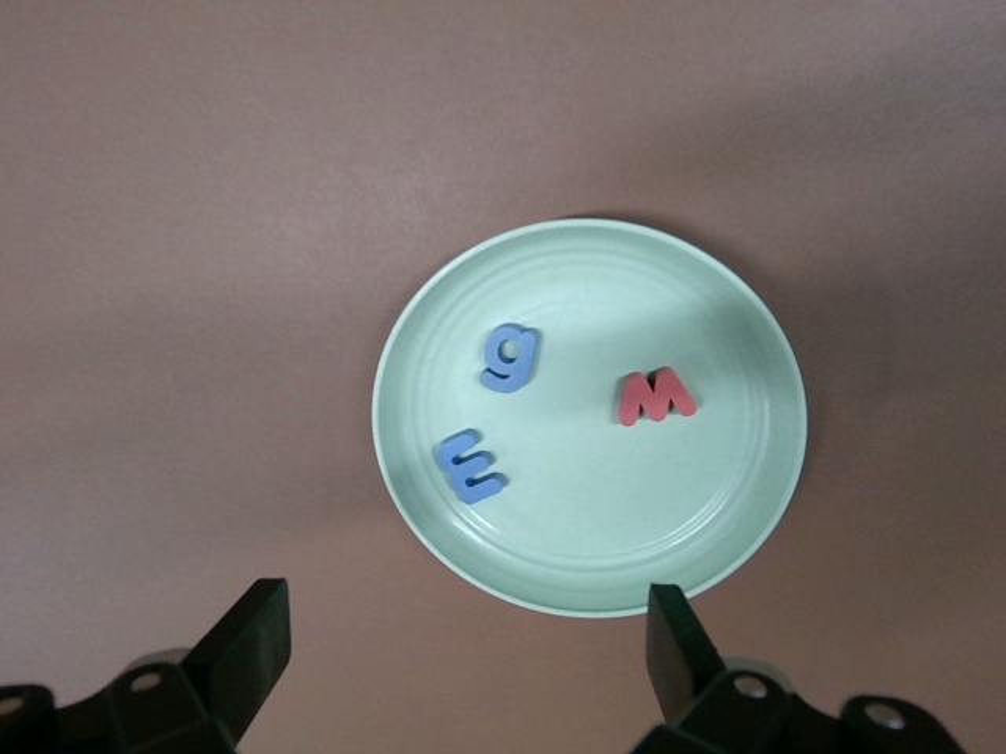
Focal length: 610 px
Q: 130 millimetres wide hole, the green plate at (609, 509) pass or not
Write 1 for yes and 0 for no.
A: 0
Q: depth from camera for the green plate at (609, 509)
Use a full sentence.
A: The green plate at (609, 509) lies at roughly 317 millimetres from the camera.
